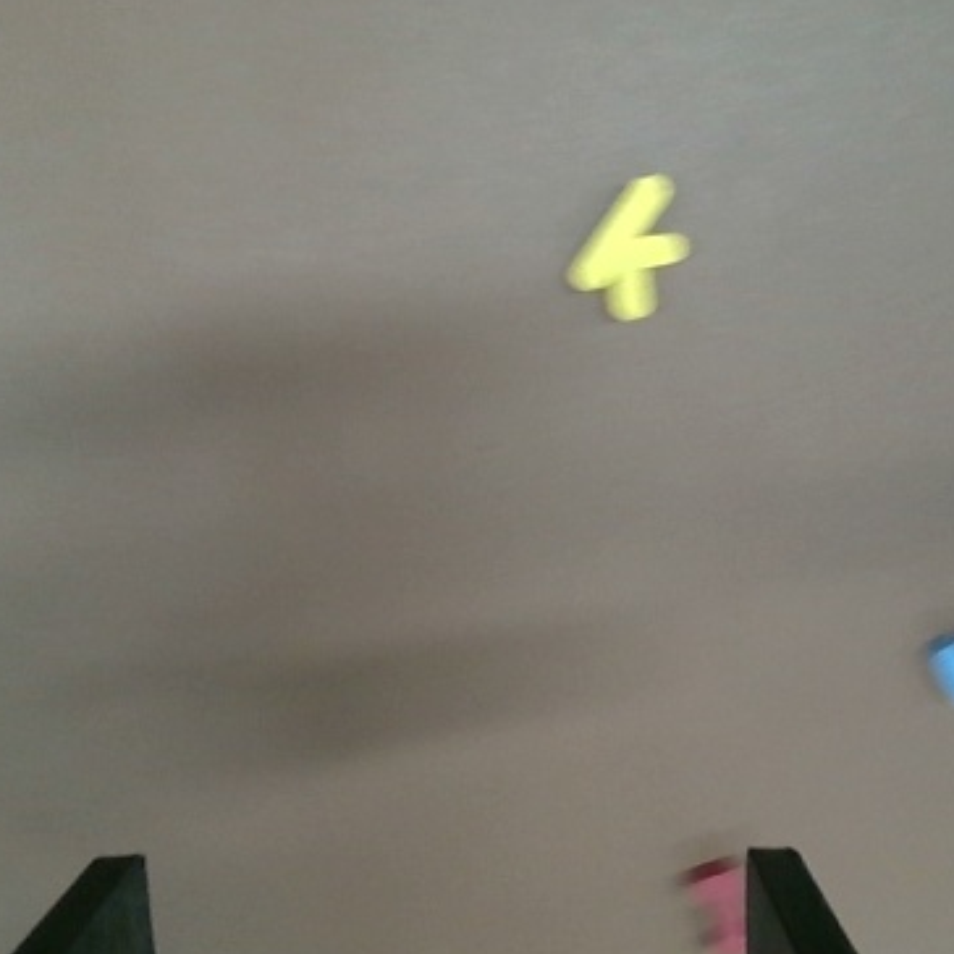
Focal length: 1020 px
left or right: which way should the yellow letter near (625, 255) move to be centred horizontally in the shot?
left
If the gripper wants to steer clear of the dark red letter near (722, 905), which way should it move laterally?
left
To put the yellow letter near (625, 255) at the dark red letter near (722, 905), which way in the frame must it move? Answer with up or down.
down
If the gripper travels 70 millimetres the way it's pointing, do its fingertips pass the point level with the dark red letter near (722, 905)?
No.
If the gripper were moved 200 millimetres forward, would its fingertips stop short of the yellow letter near (625, 255)?
No.
